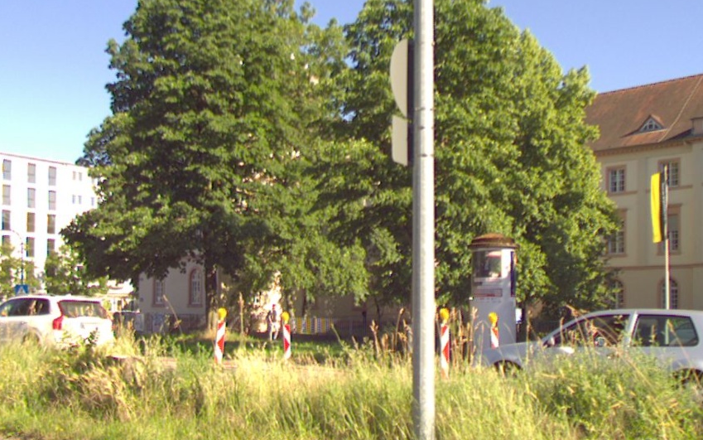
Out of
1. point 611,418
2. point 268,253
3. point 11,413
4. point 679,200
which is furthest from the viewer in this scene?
point 679,200

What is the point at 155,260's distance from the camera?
35453 millimetres

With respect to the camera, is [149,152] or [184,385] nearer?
[184,385]

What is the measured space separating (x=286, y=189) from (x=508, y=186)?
13309 mm

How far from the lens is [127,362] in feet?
27.6

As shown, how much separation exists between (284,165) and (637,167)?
26282 millimetres

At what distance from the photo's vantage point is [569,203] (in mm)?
49401

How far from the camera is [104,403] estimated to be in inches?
306

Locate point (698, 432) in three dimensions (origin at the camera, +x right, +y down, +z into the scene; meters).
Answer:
(2.36, 1.42, 5.77)

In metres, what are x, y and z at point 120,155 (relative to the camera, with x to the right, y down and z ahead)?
(-10.73, -2.92, 37.93)

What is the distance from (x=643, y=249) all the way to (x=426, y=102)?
54055 mm

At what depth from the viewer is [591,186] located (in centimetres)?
4911

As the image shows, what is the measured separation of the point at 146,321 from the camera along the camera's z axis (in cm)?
4719

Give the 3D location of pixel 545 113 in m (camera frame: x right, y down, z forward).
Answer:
(10.86, -5.82, 48.41)

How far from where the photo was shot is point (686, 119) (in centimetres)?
5811

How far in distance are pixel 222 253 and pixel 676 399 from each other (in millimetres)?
28970

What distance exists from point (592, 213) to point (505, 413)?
46.0m

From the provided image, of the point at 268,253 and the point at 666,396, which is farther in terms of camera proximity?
the point at 268,253

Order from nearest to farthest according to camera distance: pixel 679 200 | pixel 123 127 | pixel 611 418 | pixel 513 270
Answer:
1. pixel 611 418
2. pixel 513 270
3. pixel 123 127
4. pixel 679 200

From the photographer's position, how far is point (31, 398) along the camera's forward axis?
865 cm

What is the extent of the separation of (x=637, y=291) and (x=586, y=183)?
1164 centimetres

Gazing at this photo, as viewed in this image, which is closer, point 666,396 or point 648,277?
point 666,396

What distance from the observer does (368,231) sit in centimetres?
3037
